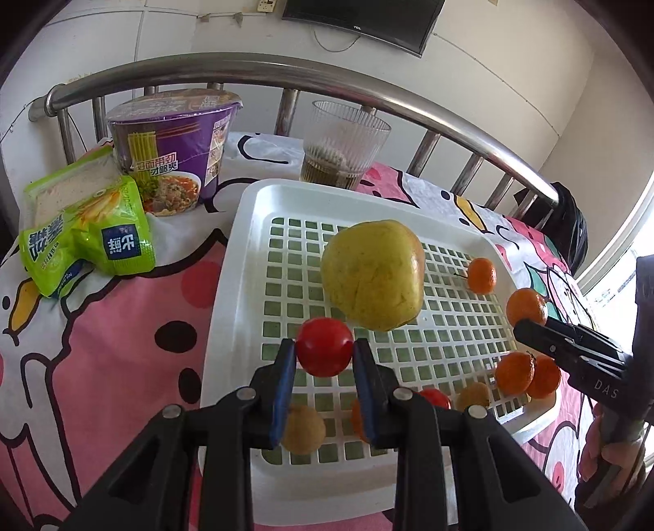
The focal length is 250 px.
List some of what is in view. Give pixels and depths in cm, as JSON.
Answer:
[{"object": "white slotted tray", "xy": [245, 228], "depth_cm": 17.1}, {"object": "pink cartoon-print cloth", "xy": [122, 326], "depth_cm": 12.6}, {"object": "red tomato", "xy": [324, 341], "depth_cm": 11.6}, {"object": "yellow-green pear", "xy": [374, 274], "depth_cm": 13.5}, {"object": "purple noodle cup", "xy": [172, 151], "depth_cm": 15.2}, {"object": "steel rail", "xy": [286, 77], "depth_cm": 30.5}]

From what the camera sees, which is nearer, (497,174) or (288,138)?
(288,138)

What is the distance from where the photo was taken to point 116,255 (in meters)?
0.131

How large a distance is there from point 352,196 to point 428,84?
142.4 cm

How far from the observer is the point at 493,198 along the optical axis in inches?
20.69

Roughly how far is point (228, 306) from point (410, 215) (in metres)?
0.209

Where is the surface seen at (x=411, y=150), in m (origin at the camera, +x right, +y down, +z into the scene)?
(0.559, -0.824, 1.365)

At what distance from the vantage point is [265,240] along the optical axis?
203 mm

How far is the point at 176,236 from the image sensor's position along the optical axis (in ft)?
0.580

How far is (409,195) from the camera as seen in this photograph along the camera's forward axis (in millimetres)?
365

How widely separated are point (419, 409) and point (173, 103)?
0.863 feet

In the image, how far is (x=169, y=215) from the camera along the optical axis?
0.200 m

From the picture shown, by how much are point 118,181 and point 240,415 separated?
19.5 centimetres

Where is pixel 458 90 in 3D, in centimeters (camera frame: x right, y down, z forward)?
(80.8, -114.4, 100.8)

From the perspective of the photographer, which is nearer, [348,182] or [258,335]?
[258,335]

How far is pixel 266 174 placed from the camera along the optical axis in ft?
0.940

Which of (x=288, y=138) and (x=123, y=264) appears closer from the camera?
(x=123, y=264)

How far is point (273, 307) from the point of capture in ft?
0.547
